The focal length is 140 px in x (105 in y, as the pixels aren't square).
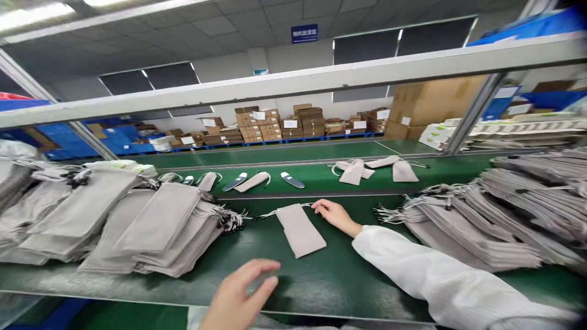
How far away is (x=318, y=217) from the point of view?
45.1 cm

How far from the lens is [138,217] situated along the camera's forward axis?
320 millimetres

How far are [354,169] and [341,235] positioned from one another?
0.388 m

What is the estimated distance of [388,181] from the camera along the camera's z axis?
62.3 centimetres

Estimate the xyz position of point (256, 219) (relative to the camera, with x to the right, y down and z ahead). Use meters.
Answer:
(-0.109, 0.231, 0.474)

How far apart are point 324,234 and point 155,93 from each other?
2.119ft

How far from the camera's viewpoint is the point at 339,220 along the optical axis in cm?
38.5

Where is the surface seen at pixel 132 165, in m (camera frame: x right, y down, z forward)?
(-0.978, -0.003, 0.893)

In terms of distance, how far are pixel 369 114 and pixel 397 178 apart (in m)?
4.338

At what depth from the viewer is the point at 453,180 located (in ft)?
2.008

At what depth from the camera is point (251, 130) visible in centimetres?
351.2

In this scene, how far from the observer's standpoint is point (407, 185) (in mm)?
589

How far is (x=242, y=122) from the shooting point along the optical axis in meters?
3.399

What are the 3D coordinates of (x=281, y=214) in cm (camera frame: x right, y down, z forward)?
(-2.9, 21.2, 47.5)

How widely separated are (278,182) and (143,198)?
44.3 cm

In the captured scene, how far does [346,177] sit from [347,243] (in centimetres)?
34.9

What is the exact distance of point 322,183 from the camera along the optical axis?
2.050 feet

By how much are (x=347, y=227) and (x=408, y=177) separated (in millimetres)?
440
